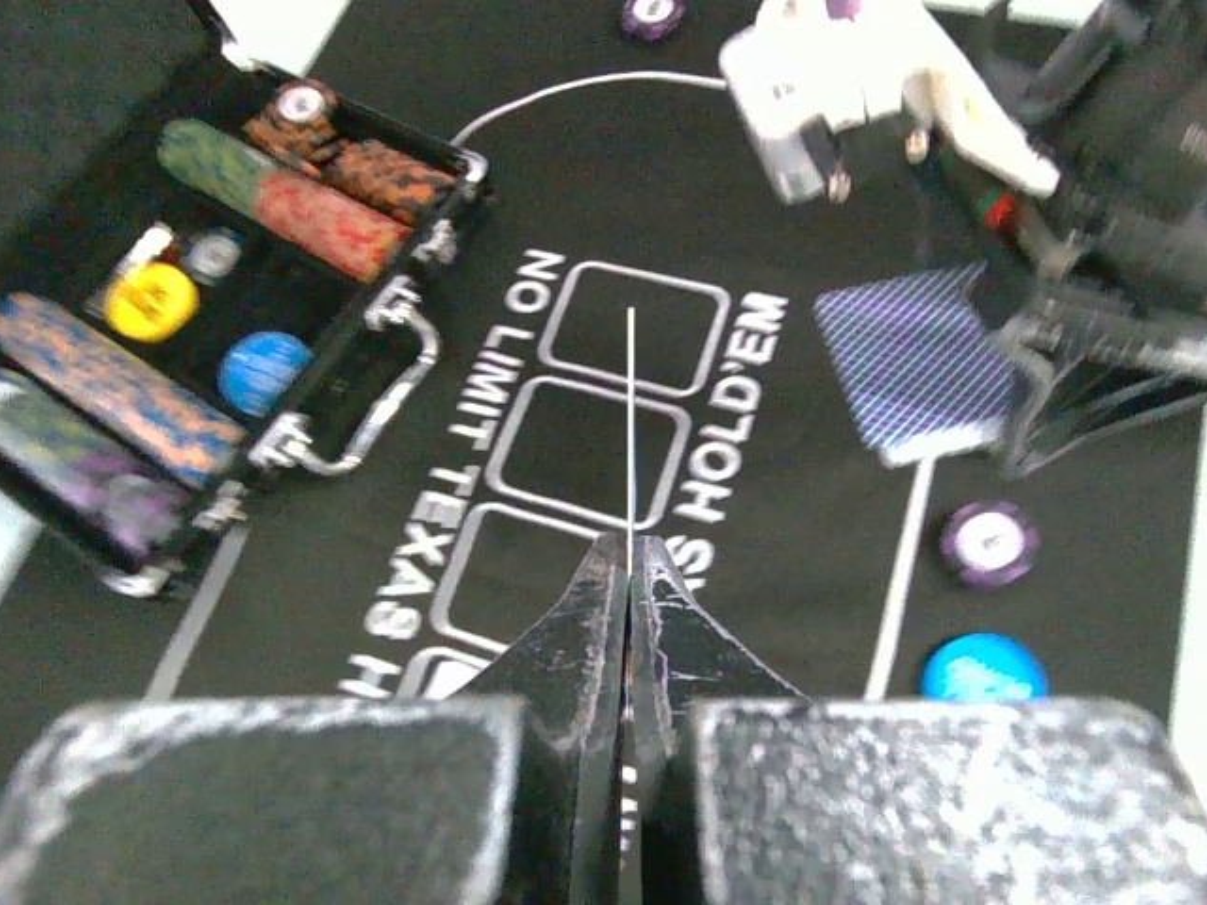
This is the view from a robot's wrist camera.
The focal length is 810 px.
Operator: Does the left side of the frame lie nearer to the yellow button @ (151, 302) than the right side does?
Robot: yes
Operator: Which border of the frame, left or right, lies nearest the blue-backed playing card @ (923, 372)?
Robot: right
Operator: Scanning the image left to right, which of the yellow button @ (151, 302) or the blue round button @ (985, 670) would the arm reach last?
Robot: the blue round button
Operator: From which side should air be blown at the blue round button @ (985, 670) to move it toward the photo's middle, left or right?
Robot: right
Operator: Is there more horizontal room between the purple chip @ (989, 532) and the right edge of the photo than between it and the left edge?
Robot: no
